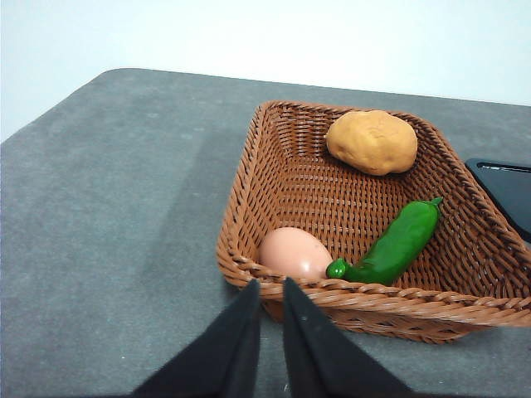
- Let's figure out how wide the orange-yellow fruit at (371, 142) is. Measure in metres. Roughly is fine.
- 0.09 m.
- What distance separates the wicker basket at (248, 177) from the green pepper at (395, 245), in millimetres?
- 119 mm.
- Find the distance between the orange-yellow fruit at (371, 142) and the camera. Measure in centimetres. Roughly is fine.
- 37 cm.
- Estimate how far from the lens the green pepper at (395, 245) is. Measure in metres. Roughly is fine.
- 0.27 m.
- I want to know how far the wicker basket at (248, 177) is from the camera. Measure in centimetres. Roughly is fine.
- 29 cm.
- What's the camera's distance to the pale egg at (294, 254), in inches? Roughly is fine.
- 10 in.
